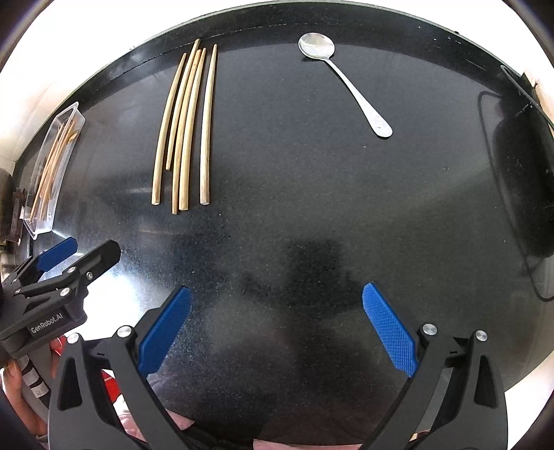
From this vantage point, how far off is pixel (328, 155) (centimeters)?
Roughly 15.4 cm.
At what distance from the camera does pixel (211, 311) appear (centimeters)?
About 15.6 cm from the camera.
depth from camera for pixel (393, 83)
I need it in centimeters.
Roughly 15.0 cm.
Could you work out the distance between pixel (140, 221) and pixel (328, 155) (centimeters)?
17.9 cm
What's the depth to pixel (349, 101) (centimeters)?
I'd estimate 15.8 cm.
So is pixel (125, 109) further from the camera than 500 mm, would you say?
no
